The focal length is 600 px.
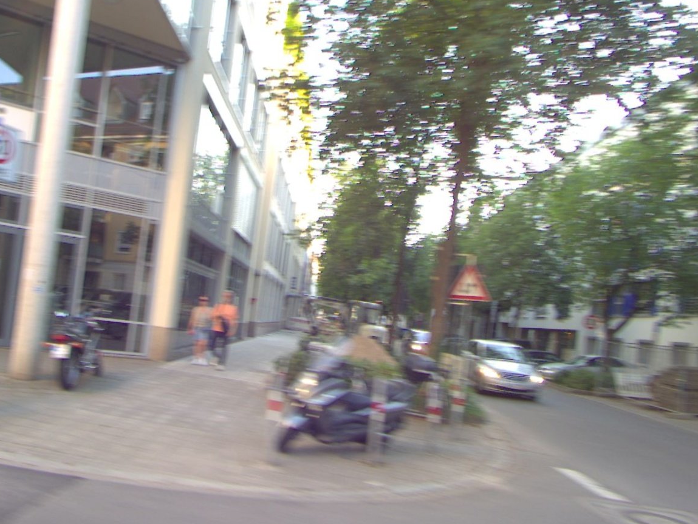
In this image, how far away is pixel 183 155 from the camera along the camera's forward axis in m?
13.2

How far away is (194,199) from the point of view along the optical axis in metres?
14.8

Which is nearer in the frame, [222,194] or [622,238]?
[222,194]

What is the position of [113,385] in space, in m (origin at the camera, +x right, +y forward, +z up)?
(-3.63, 8.74, -1.82)

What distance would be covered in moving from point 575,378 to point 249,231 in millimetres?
14961

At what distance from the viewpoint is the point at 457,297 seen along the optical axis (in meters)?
13.3

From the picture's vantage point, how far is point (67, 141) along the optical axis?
8590 millimetres

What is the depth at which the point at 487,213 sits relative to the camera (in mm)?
44464

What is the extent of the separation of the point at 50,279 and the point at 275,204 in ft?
77.8

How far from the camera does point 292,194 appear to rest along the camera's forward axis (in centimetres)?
4306

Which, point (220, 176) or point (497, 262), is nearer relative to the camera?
point (220, 176)

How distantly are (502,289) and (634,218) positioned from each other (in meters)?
11.9

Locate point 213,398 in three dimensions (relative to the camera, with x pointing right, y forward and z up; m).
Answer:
(-2.12, 9.05, -2.05)

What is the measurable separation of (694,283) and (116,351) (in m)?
20.5

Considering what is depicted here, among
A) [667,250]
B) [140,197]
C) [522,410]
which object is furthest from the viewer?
[667,250]

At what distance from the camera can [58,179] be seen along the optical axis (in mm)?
8487

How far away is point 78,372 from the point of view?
8.16 meters

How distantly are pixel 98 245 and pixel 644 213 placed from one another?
20111 millimetres

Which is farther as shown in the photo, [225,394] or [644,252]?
[644,252]

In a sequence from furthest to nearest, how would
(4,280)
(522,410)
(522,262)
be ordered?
(522,262) → (522,410) → (4,280)

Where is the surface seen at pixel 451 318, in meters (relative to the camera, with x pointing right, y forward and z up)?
(2.29, 14.17, -1.26)

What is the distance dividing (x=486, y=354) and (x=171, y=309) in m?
10.8

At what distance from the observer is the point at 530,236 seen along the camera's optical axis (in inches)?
1375
